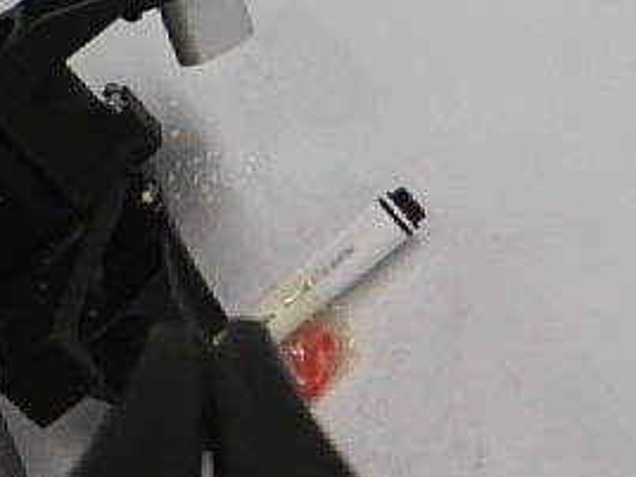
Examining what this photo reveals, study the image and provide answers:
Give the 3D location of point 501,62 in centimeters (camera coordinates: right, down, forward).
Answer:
(6.2, -5.9, 39.3)

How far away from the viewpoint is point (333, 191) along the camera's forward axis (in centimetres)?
40.3

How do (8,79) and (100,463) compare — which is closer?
(100,463)

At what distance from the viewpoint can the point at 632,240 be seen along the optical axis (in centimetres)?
35.6

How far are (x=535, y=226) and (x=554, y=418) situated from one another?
59 mm

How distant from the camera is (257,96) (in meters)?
0.431

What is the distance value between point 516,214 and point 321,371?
7.9 cm

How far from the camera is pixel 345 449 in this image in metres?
0.368

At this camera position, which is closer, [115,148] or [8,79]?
[8,79]

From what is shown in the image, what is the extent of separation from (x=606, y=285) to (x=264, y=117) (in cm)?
13.8

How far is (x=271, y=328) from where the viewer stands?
39.0 centimetres

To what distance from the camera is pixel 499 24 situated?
398 millimetres

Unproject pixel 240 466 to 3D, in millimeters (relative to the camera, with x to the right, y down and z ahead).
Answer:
(-6, 16, 86)

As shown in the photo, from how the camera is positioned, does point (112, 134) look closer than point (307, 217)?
Yes

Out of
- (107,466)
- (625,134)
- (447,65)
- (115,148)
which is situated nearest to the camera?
(107,466)

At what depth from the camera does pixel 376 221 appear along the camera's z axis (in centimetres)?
39.1

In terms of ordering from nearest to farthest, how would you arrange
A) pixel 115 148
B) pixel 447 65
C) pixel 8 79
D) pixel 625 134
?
pixel 8 79, pixel 115 148, pixel 625 134, pixel 447 65

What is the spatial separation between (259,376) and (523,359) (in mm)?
267

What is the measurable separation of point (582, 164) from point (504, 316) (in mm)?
53

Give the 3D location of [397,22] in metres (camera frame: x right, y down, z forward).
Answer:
(0.029, -0.078, 0.416)

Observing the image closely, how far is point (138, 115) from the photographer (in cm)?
33.3

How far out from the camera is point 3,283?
1.016ft

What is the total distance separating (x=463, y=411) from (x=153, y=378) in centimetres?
26.9
